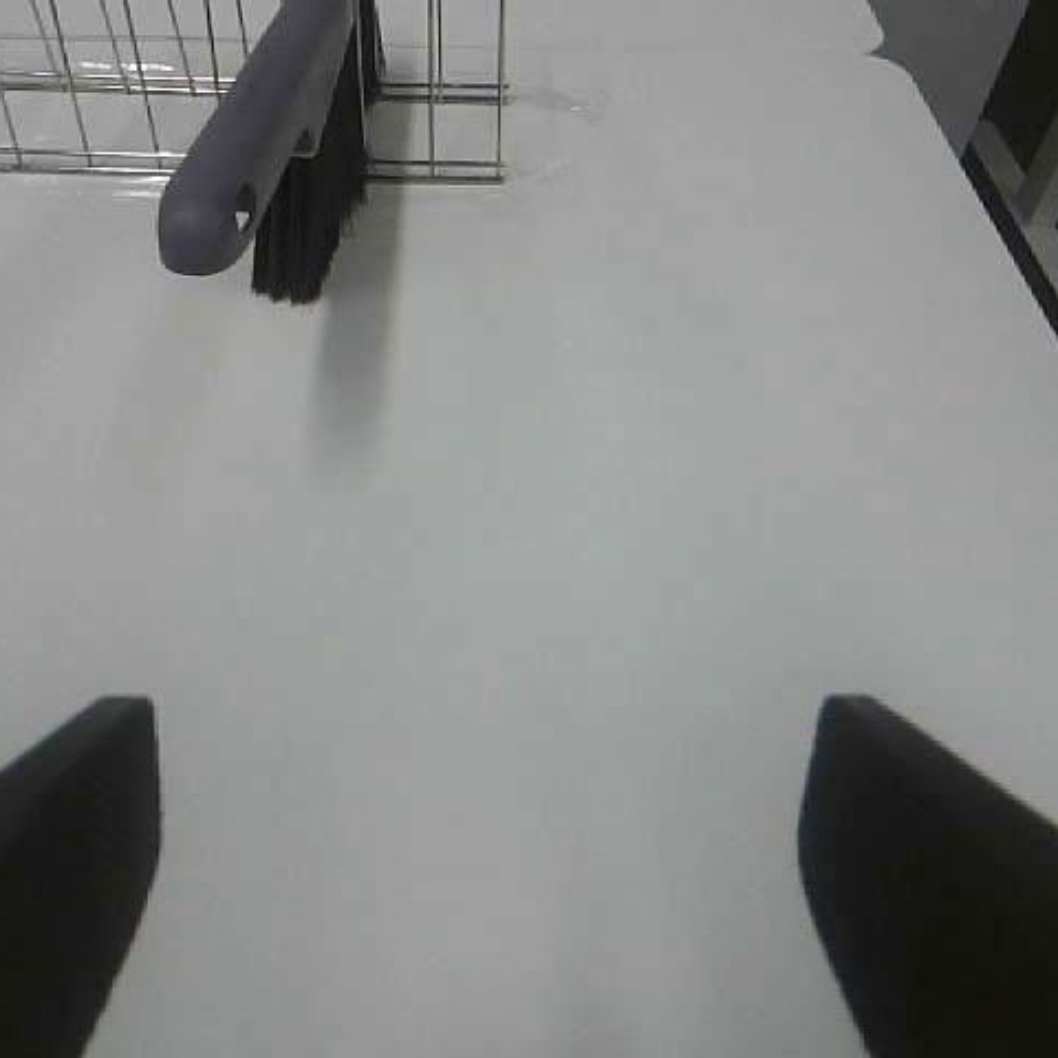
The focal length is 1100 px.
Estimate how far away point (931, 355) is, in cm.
51.8
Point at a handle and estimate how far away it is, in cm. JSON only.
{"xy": [270, 120], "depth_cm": 40.6}
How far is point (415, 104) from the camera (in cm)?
64.7
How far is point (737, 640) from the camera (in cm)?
41.3
